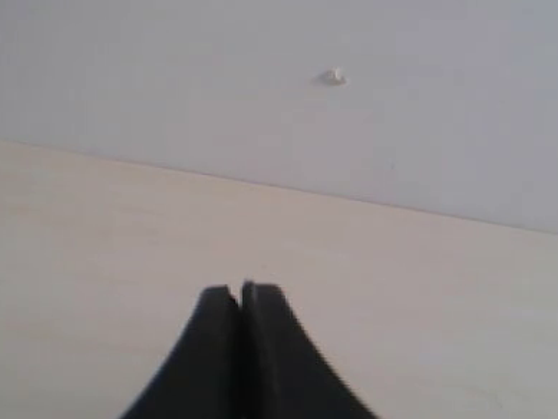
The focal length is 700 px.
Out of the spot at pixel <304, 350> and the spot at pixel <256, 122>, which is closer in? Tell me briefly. the spot at pixel <304, 350>
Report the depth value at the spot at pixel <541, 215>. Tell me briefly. Looks like 0.811 metres.
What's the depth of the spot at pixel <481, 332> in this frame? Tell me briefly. Around 0.596 metres.
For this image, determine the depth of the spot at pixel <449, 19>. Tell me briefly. Somewhere near 0.690 metres.
